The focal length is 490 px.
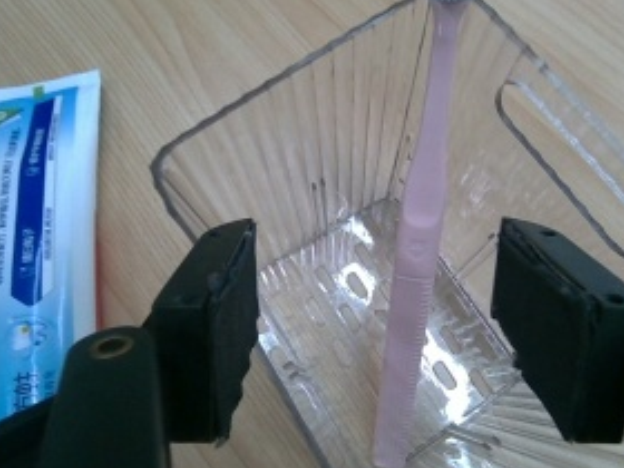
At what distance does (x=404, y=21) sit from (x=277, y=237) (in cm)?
9.8

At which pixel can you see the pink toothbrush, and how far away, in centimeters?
[417, 237], 13.7 centimeters

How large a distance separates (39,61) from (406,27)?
219 millimetres

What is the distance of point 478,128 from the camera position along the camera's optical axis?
13.8 centimetres

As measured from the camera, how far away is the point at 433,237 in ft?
0.449

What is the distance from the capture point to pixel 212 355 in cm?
7.3

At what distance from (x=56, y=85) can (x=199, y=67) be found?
0.227ft

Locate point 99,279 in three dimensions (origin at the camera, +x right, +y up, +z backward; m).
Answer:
(-0.093, -0.020, -0.217)

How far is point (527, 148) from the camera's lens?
4.94 inches

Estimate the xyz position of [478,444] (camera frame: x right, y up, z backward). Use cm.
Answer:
(6.5, -8.2, -18.7)

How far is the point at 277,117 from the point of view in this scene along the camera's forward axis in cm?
12.7

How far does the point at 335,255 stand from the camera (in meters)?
0.216

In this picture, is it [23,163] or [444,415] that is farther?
[23,163]

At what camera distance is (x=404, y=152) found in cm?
19.0

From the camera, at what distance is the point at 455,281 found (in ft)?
0.680

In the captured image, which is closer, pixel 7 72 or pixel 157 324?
pixel 157 324

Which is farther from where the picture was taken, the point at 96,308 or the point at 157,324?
the point at 96,308

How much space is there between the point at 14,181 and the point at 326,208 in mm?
131

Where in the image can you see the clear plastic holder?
(578, 170)
